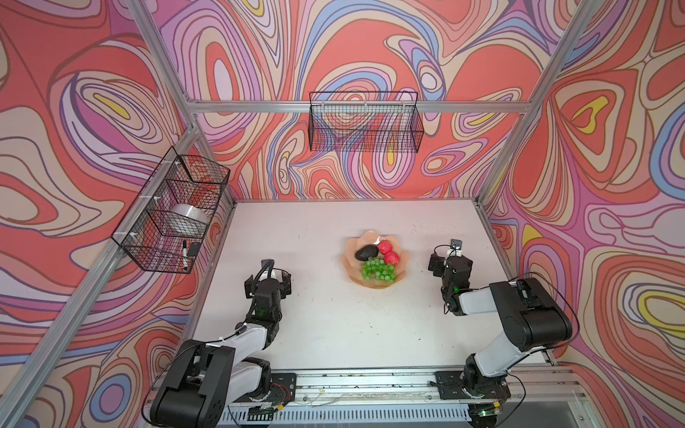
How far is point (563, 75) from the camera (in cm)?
81.9
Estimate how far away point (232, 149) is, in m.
1.06
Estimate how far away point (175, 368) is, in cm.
43.5
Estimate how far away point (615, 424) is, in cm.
65.9
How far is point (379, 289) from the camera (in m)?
0.92
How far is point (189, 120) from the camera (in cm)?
92.9
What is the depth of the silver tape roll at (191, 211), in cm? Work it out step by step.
Endpoints: (173, 205), (209, 217)
True size ~ 10.6 cm
Size in pixels = sqrt((209 - 173)**2 + (217 - 205)**2) = 38 px
Focal length ~ 260 px
Depth = focal length * true size / size in pixels = 260 * 10.6 / 38 = 72.5 cm
